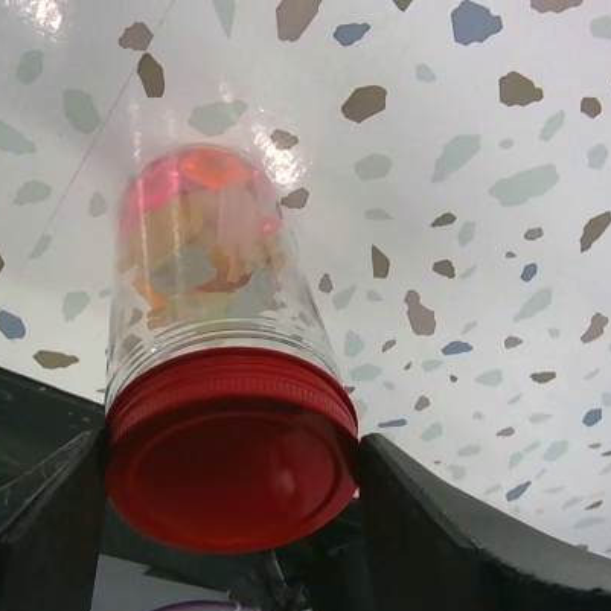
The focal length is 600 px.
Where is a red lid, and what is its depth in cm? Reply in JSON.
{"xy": [235, 441], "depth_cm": 13.9}
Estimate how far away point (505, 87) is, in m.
0.215
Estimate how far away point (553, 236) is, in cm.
26.2
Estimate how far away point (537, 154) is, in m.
0.234
